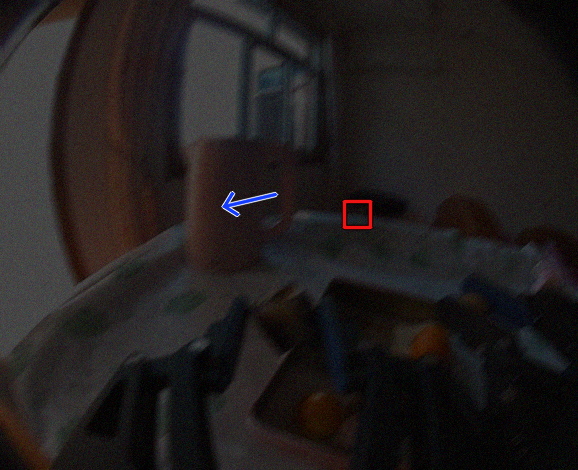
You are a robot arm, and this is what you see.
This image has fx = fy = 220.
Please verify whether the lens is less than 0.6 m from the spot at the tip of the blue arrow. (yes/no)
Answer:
yes
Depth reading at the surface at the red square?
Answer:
2.36 m
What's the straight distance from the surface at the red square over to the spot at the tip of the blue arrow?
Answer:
2.26 m
